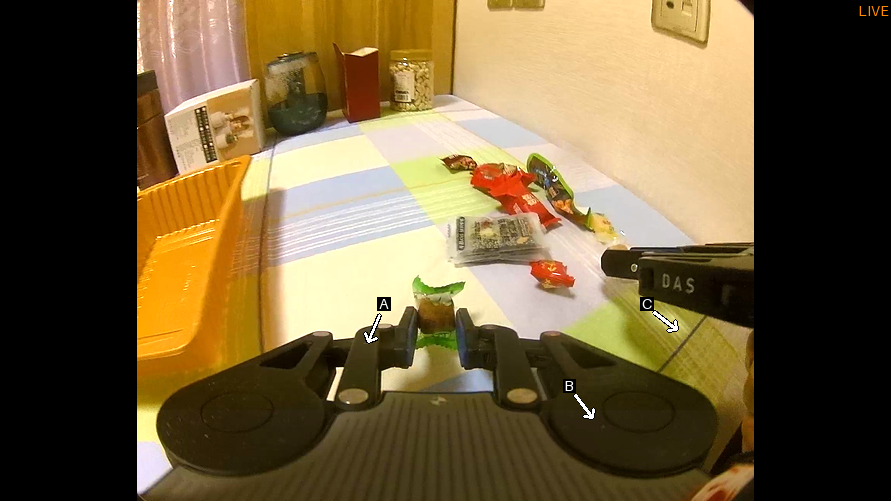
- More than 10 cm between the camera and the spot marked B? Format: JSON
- {"result": false}
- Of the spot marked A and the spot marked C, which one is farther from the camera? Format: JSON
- {"result": "spot marked C"}
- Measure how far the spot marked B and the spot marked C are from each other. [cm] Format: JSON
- {"result_cm": 21.7}
